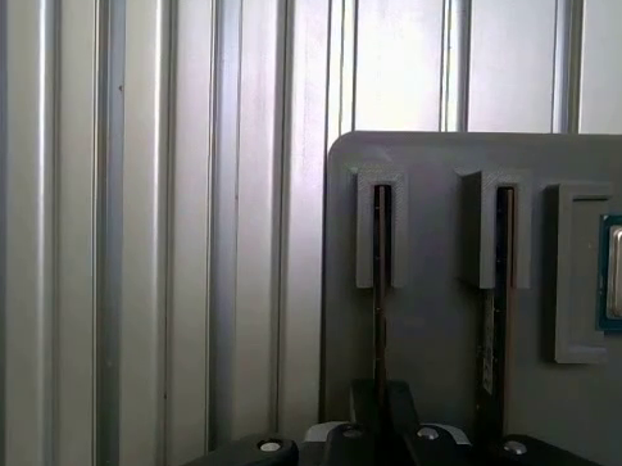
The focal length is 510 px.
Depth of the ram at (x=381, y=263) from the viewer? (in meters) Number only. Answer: 0.154
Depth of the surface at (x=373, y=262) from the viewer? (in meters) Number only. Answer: 0.156
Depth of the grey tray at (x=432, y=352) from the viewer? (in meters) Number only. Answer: 0.168
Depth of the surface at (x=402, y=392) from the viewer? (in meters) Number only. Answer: 0.148
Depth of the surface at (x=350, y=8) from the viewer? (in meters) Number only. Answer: 0.173
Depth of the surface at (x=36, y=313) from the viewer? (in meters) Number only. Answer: 0.180
